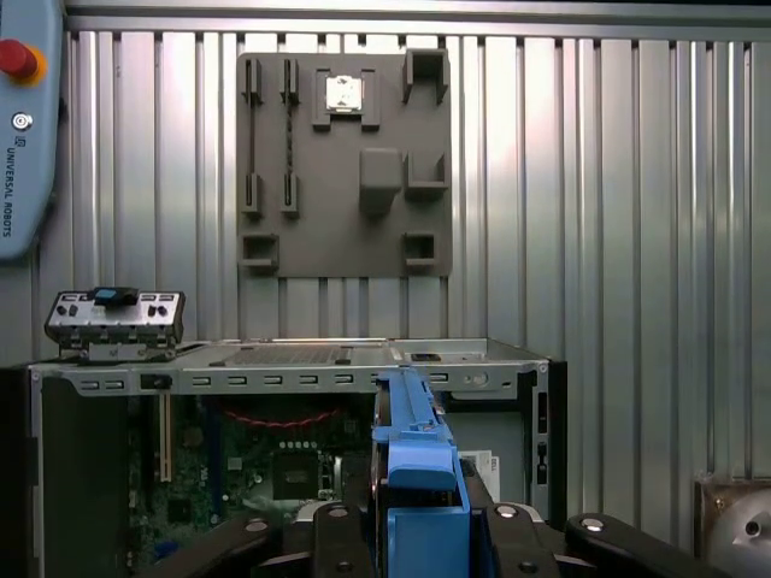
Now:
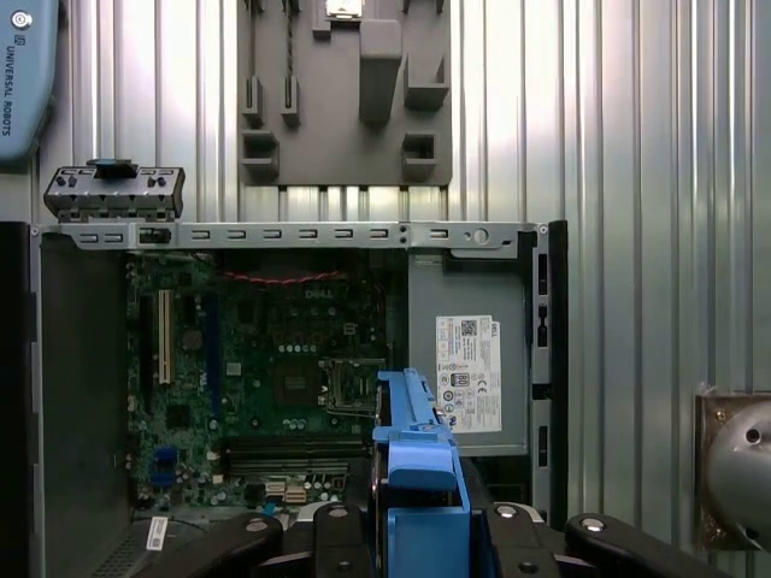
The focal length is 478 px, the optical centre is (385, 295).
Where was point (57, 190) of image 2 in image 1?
[57, 320]
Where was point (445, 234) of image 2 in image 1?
[445, 377]
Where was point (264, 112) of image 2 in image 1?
[263, 206]
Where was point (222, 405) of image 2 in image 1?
[223, 501]
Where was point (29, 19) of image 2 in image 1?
[30, 120]
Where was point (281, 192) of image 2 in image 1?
[281, 283]
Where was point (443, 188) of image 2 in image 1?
[444, 278]
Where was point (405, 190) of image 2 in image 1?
[405, 280]
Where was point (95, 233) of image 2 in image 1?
[96, 380]
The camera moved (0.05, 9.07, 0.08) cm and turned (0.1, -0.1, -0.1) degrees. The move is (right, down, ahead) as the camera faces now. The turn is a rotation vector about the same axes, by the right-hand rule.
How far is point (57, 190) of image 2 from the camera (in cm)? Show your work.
Same point in image 1: (57, 320)
Lens distortion: small
Corrected for the turn = (57, 320) rotated by (-0.1, 0.1, 0.1) degrees = (58, 320)
Shift in y = 320 - 190 = 130 px
Pixels from centre = 320 - 295 = 25 px
Depth = (focal length · move down - pixels from centre · move ahead) / shift = (478 · 9.07 - 25 · 0.08) / 130 = (4335.46 - 2) / 130 = 4333.46 / 130 = 33.3 cm
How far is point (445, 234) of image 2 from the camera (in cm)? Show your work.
Same point in image 1: (445, 377)
Lens distortion: small
Corrected for the turn = (445, 377) rotated by (-0.1, 0.1, 0.1) degrees = (446, 378)
Shift in y = 378 - 234 = 144 px
Pixels from centre = 378 - 295 = 83 px
Depth = (focal length · move down - pixels from centre · move ahead) / shift = (478 · 9.07 - 83 · 0.08) / 144 = (4335.46 - 6.64) / 144 = 4328.82 / 144 = 30.1 cm
